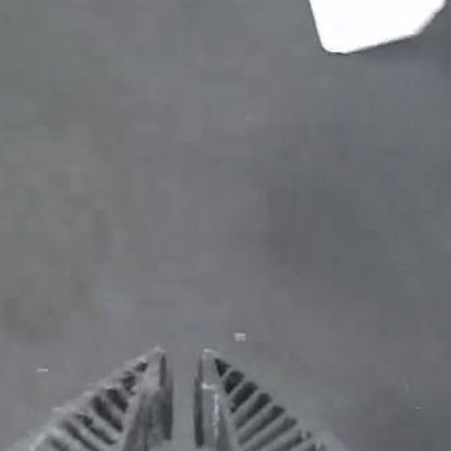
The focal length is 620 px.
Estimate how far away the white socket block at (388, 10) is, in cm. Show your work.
Actual size ≈ 3.9 cm
Endpoints: (311, 10), (440, 10)
Apparent size = 440 − 311 = 129 px
Distance from the camera = focal length × actual size ÷ apparent size = 620 × 3.9 ÷ 129 = 18.7 cm
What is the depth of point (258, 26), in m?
0.19
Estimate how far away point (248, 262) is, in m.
0.19
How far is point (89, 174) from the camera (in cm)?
19.0
